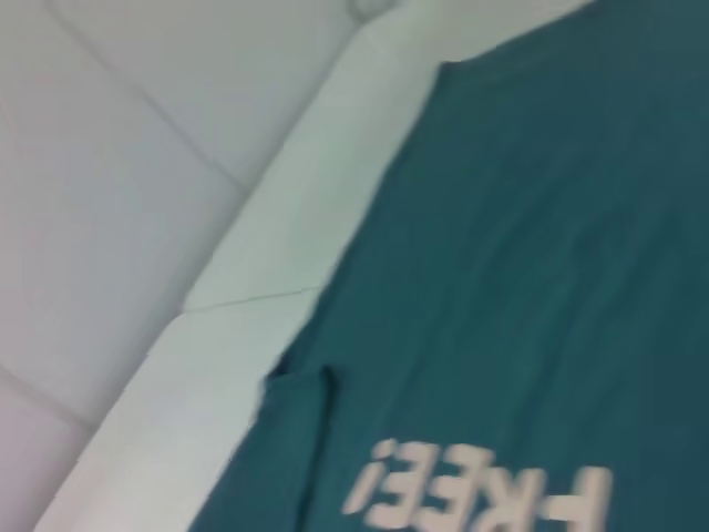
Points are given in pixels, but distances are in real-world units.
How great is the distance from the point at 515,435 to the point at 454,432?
45 mm

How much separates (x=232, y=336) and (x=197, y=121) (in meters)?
0.39

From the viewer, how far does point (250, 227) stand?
35.83 inches

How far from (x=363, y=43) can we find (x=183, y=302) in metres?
0.51

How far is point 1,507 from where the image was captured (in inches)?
30.57

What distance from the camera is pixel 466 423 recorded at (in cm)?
40.7

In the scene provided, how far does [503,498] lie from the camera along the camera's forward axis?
35.6cm

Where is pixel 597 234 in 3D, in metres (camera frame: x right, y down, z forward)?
(0.152, -0.022, 0.434)

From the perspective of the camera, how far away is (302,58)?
1.09 metres

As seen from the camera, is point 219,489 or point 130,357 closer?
point 219,489

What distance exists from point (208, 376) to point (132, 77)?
44.8 centimetres

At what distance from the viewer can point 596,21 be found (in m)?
0.61

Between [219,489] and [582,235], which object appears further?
[219,489]

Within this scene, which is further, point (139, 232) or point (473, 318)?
point (139, 232)

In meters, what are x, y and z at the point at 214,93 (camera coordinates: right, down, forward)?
(-0.214, -0.256, 0.986)

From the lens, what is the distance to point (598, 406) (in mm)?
352

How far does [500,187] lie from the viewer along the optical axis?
0.55 m

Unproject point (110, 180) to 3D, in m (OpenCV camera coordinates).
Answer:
(-0.327, -0.116, 0.883)

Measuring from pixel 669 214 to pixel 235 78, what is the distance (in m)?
0.76

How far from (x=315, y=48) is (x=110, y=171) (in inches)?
16.20

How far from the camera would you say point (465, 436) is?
40.2 centimetres

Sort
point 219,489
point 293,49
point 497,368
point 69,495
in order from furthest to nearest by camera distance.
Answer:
1. point 293,49
2. point 69,495
3. point 219,489
4. point 497,368

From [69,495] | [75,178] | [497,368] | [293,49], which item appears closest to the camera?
[497,368]
